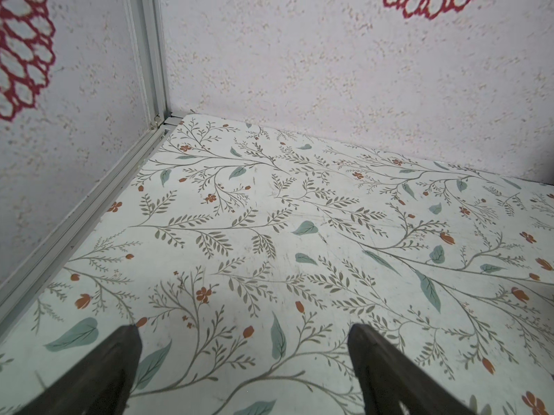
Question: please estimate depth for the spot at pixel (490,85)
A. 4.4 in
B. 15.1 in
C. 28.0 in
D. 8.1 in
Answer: B. 15.1 in

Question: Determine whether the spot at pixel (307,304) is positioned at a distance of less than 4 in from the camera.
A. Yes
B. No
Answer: B. No

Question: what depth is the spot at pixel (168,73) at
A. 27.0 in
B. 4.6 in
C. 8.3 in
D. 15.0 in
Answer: D. 15.0 in

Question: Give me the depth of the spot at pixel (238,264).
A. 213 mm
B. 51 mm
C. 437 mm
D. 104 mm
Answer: A. 213 mm

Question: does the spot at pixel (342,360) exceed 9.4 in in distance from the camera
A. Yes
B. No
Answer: B. No

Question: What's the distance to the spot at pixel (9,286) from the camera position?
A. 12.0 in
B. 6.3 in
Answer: B. 6.3 in

